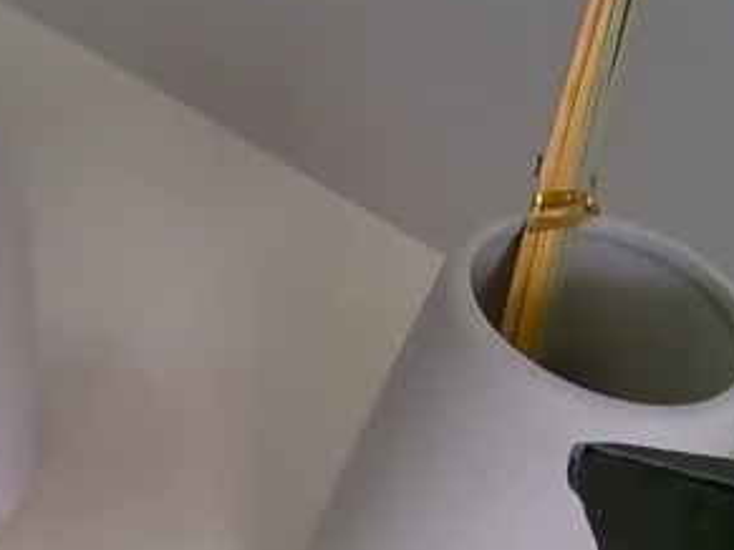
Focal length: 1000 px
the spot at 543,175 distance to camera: 0.197 m
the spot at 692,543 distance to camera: 0.087 m
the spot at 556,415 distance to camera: 0.167 m
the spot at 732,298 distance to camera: 0.193 m
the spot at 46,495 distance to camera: 0.281 m
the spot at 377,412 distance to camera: 0.206 m
